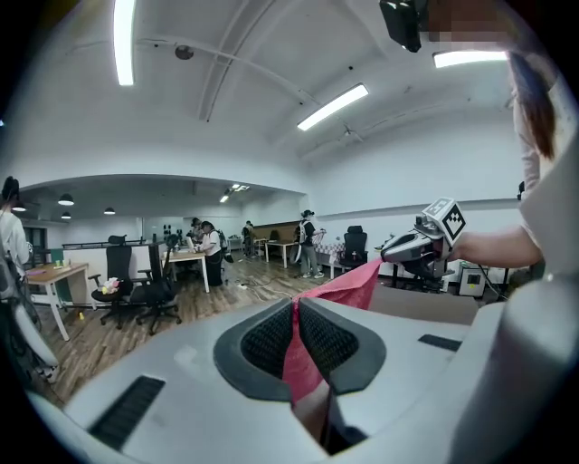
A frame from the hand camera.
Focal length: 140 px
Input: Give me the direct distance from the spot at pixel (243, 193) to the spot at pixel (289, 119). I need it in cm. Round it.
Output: 370 centimetres.
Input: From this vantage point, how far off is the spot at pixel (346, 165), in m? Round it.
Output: 2.84 metres.
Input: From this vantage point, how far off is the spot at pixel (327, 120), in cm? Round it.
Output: 219 centimetres.
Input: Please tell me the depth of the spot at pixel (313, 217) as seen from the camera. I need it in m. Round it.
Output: 3.77 metres.
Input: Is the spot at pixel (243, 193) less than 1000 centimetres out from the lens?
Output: Yes.
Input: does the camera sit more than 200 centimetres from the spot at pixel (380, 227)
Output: Yes.
